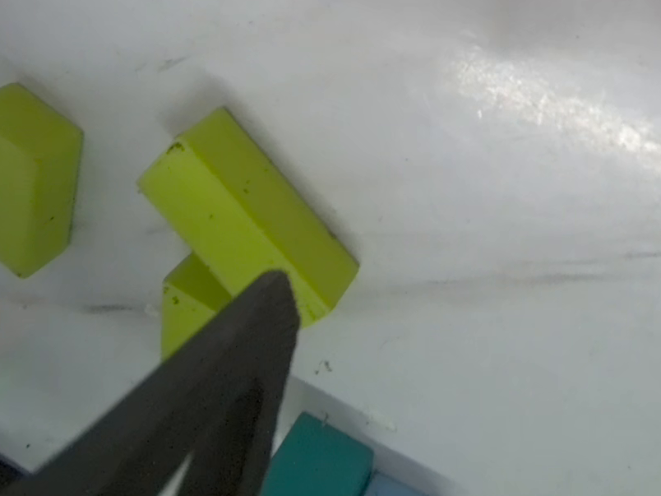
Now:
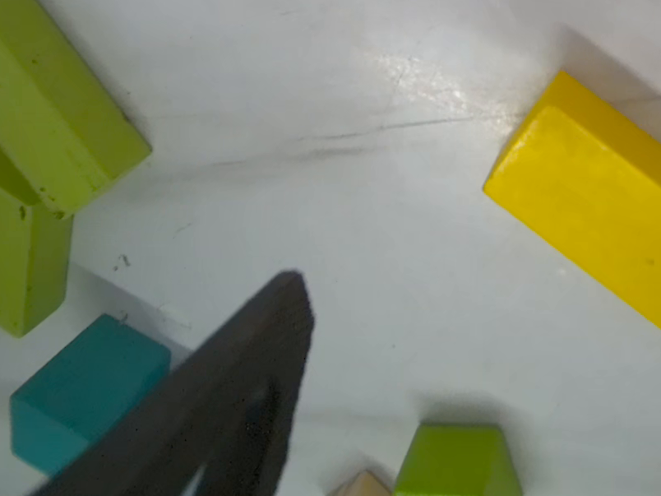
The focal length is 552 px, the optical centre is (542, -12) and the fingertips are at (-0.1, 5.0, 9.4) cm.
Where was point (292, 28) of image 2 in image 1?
[524, 153]
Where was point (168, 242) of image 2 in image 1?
[374, 351]
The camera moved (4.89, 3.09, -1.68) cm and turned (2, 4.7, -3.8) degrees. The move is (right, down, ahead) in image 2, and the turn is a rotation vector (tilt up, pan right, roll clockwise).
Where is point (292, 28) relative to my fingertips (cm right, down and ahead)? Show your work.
Same point in image 1: (524, 153)
Lens distortion: small
With the camera's turn undone = (524, 153) rotated by (-2, -4.7, 3.8) degrees = (466, 172)
Parallax in x = 466 - 292 = 174 px
Pixels from centre = 466 - 542 = -76 px
Depth = (focal length × move right - pixels from centre × move ahead) / parallax = (552 × 4.89 - (-76) × (-1.68)) / 174 = (2699.28 - 127.68) / 174 = 2571.6 / 174 = 14.8 cm
Right of the camera = (x - centre x) × depth / focal length = (292 - 542) × 14.8 / 552 = -6.7 cm
Down from the camera = (y - centre y) × depth / focal length = (28 - (-12)) × 14.8 / 552 = 1.1 cm
Offset = (right, down, depth) - fingertips = (-6.7, 1.1, 14.8) - (-0.1, 5.0, 9.4) = (-6.6, -3.9, 5.4) cm
Is that point where the fingertips would close? no
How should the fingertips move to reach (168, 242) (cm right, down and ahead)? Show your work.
Same point in image 1: (374, 351)
Lens distortion: small
With the camera's turn undone = (374, 351) rotated by (-2, -4.7, 3.8) degrees = (292, 377)
Parallax in y = 377 - 242 = 135 px
Pixels from centre = 377 - (-12) = 389 px
Depth = (focal length × move down - pixels from centre × move ahead) / parallax = (552 × 3.09 - 389 × (-1.68)) / 135 = (1705.68 - (-653.52)) / 135 = 2359.2 / 135 = 17.5 cm
Right of the camera ≈ -11.9 cm
Down from the camera ≈ 7.6 cm
Offset = (right, down, depth) - fingertips = (-11.9, 7.6, 17.5) - (-0.1, 5.0, 9.4) = (-11.8, 2.6, 8.1) cm
Is that point where the fingertips would close? no
